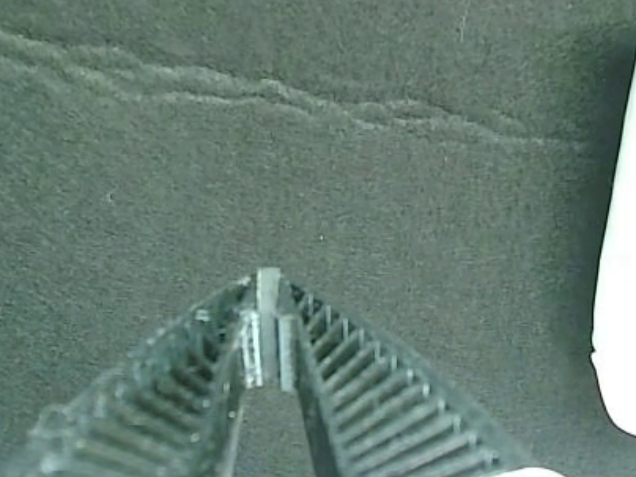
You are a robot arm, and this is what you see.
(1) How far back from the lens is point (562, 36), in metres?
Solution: It's 0.20 metres away.
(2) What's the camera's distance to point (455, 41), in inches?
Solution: I'd estimate 8 inches.
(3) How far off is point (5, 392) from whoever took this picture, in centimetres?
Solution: 25 centimetres, roughly.
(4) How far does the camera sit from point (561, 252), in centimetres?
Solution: About 23 centimetres from the camera.
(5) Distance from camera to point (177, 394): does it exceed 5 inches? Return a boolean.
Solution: False
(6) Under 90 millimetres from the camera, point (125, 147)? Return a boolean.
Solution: False
